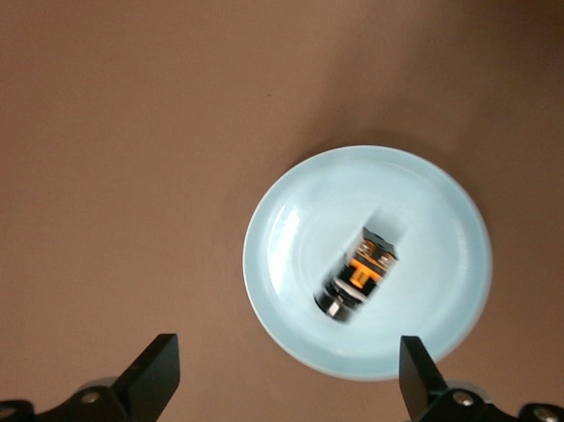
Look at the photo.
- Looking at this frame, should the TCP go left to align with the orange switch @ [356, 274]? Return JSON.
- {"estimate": false}
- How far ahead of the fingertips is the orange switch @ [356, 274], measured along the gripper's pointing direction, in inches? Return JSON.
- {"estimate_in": 4.0}
